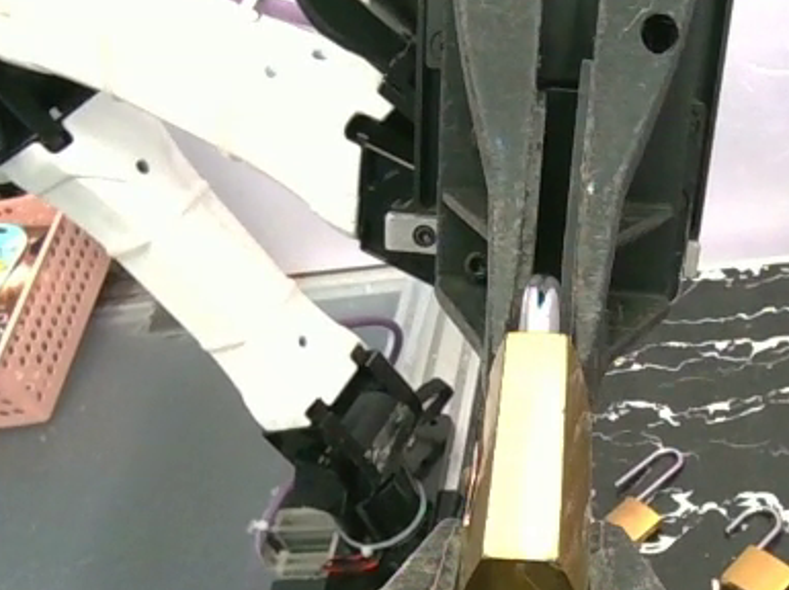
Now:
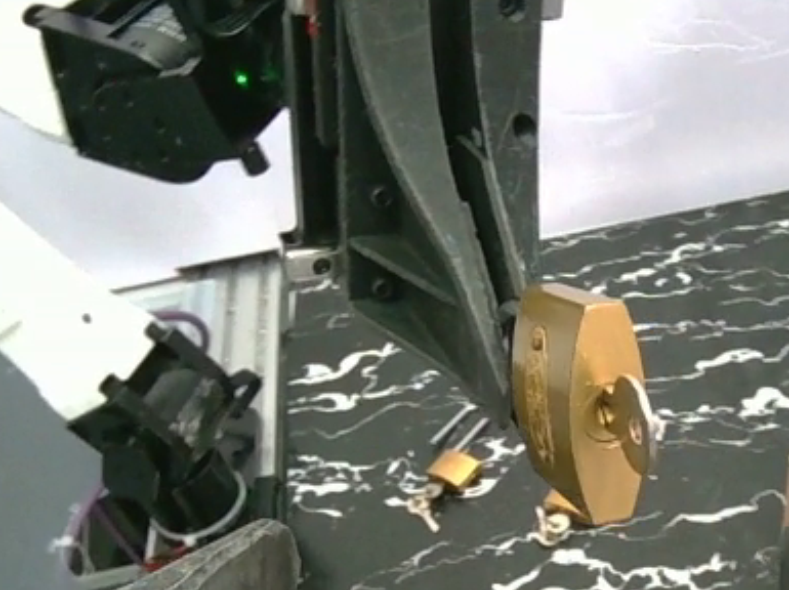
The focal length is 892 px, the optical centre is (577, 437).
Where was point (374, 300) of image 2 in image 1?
moved
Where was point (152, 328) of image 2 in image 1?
[358, 351]
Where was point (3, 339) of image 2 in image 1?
[223, 351]
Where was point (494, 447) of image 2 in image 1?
[680, 501]
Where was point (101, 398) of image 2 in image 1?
[305, 422]
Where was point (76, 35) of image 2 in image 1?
moved
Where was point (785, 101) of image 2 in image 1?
out of view
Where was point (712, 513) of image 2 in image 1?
out of view
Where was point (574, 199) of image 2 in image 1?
out of view
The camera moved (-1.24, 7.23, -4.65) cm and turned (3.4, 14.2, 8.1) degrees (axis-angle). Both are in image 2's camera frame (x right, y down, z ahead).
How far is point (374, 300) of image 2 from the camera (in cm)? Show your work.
Same point in image 1: it moved, so can't triangulate
Estimated depth ≈ 27.9 cm
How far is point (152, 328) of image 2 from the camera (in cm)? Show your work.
Same point in image 1: (358, 351)
Lens distortion: small
Without the rotation = (358, 351) rotated by (-3.4, -14.2, -8.1) degrees = (97, 450)
Shift in y = 450 - 328 = 122 px
Pixels from centre = 450 - 437 = 13 px
Depth = (focal length * move down - pixels from centre * move ahead) / shift = (892 * 7.23 - 13 * (-4.65)) / 122 = (6449.16 - (-60.45)) / 122 = 6509.61 / 122 = 53.4 cm
